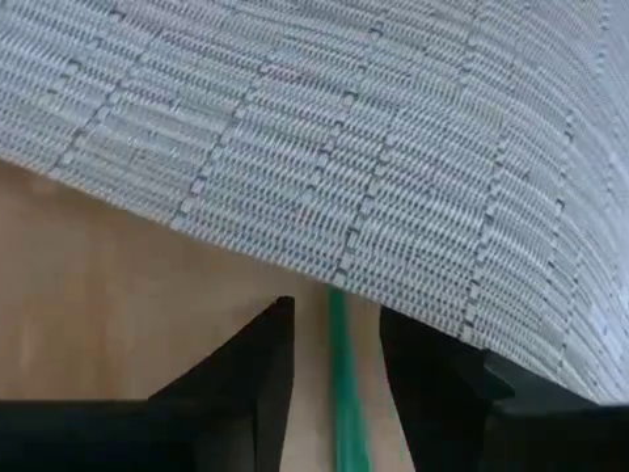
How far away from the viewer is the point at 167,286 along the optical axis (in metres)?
0.11

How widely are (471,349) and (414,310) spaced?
0.74 inches

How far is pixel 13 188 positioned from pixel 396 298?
99 mm

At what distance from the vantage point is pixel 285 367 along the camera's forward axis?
0.08 m

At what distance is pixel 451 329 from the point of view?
3.68 inches

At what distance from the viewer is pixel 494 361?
7.1cm

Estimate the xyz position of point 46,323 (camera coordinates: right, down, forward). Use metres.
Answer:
(-0.062, 0.020, 0.095)

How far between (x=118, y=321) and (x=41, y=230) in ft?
0.10

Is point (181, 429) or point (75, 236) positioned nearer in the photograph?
point (181, 429)

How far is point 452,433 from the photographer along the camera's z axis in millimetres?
69

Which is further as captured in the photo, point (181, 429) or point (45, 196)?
point (45, 196)

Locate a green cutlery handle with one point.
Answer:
[342,380]

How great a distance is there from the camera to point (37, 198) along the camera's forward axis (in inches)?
4.18

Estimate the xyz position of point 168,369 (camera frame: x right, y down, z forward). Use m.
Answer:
(-0.037, 0.034, 0.106)

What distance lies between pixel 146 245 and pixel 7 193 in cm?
3.6

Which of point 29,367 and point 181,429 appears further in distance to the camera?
point 29,367

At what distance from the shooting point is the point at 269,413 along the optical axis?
0.216 feet

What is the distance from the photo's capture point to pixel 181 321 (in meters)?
0.11
